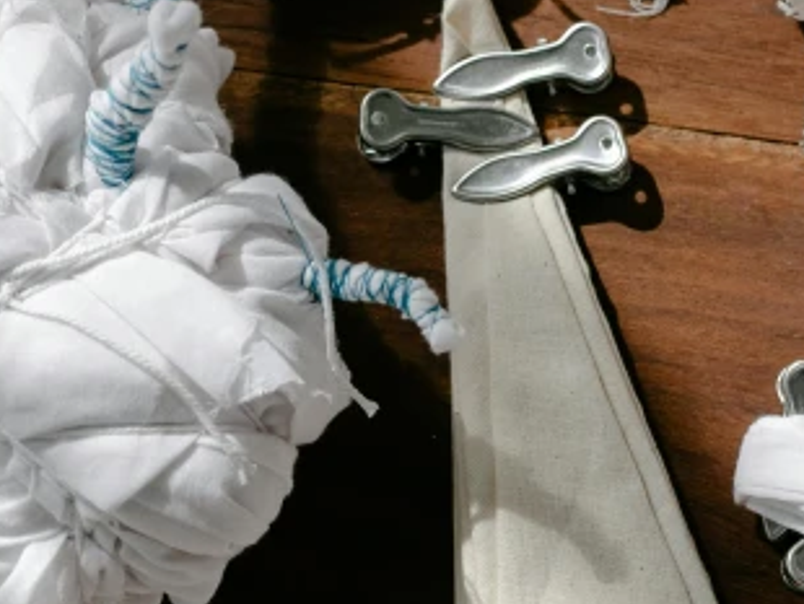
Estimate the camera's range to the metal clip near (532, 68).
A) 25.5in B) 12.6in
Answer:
A)
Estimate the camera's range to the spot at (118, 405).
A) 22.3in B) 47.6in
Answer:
A)
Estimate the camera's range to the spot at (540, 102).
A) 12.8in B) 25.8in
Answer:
B)
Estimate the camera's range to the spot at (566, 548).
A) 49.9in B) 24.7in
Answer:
B)
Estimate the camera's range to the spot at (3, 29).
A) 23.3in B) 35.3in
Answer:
A)
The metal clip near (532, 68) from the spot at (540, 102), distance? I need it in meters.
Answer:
0.011m
